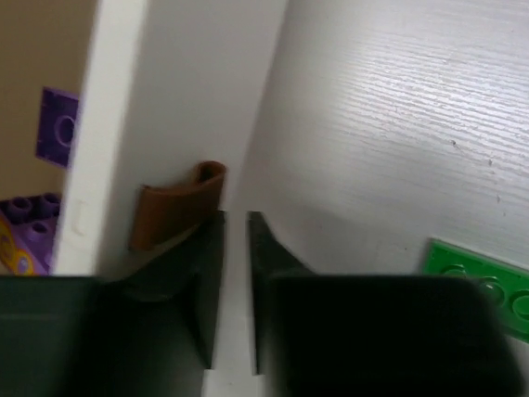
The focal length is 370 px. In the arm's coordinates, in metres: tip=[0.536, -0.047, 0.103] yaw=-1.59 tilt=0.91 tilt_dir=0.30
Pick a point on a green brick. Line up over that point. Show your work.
Green brick: pixel (521, 294)
Going straight down, the gripper lands at: (292, 200)
Offset right in the image: about 0.118 m
Offset up in the image: about -0.041 m
Image right, in the arm's axes = (cos(yaw), sin(yaw)) = (cos(-1.59), sin(-1.59)) = (-0.019, -1.000)
Image up, in the arm's axes = (-sin(yaw), cos(yaw)) = (1.000, -0.019)
Move = offset right * image right + offset up * image up = 0.118 * (-0.019, -1.000) + (-0.041) * (1.000, -0.019) = (-0.043, -0.117) m
Target = tip + move = (0.536, -0.047) + (-0.043, -0.117) = (0.493, -0.164) m
Distance to move = sqrt((-0.043)^2 + (-0.117)^2) = 0.125 m
Already lined up (within 0.02 m)? 0.125 >= 0.02, so no
